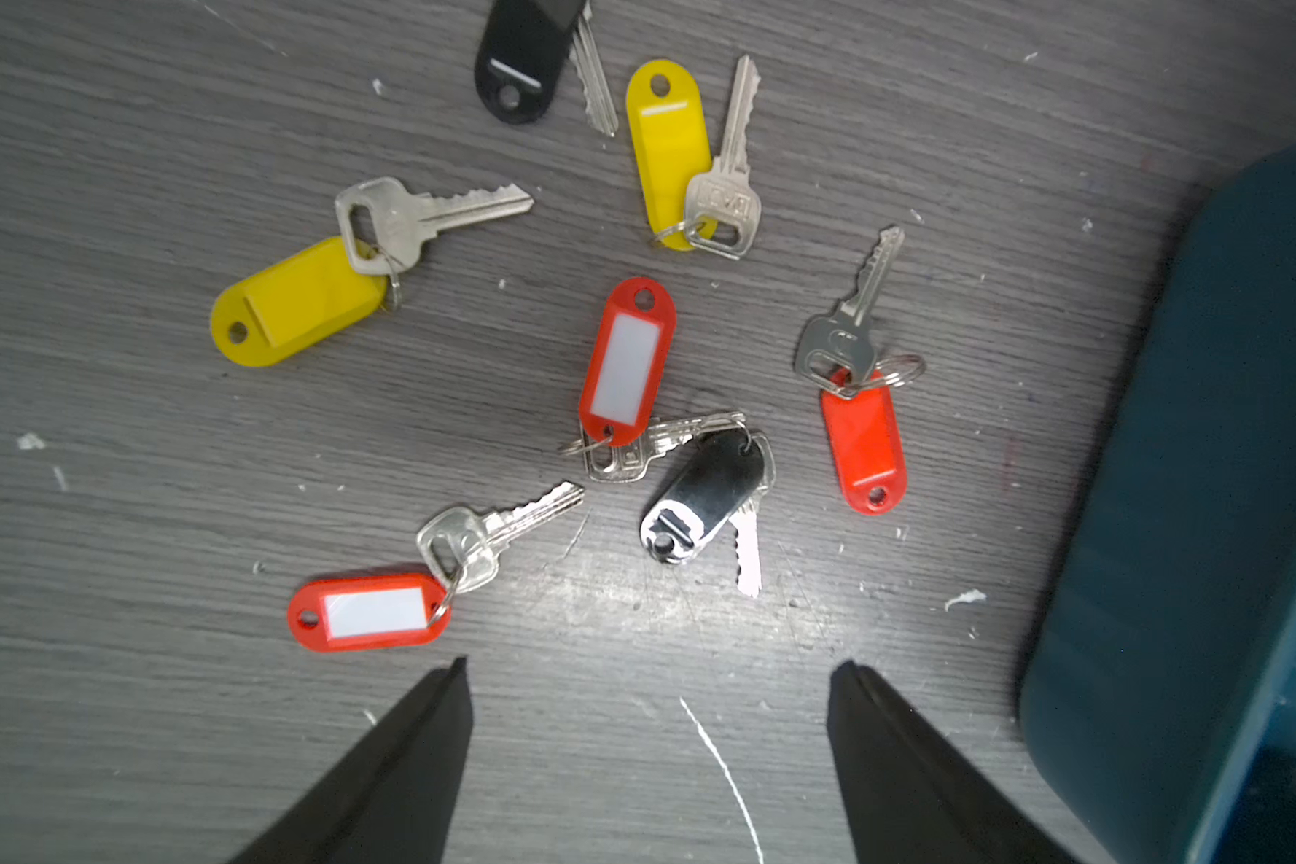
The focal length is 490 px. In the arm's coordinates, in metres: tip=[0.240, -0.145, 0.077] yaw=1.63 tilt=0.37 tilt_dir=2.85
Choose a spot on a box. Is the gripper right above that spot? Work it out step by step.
Box: pixel (1176, 531)
Going straight down, the gripper lands at: (610, 561)
Offset right in the picture ≈ 0.154 m
Offset up in the picture ≈ 0.016 m
Picture right, in the arm's axes = (cos(yaw), sin(yaw)) = (cos(1.63), sin(1.63)) = (-0.059, 0.998)
Picture up, in the arm's axes = (-sin(yaw), cos(yaw)) = (-0.998, -0.059)
Move = offset right * picture right + offset up * picture up = 0.154 * (-0.059, 0.998) + 0.016 * (-0.998, -0.059) = (-0.025, 0.153) m
New position = tip + move = (0.240, -0.145) + (-0.025, 0.153) = (0.215, 0.008) m
Distance to move = sqrt((-0.025)^2 + 0.153^2) = 0.155 m
Lined up (within 0.02 m)? 0.155 >= 0.02, so no
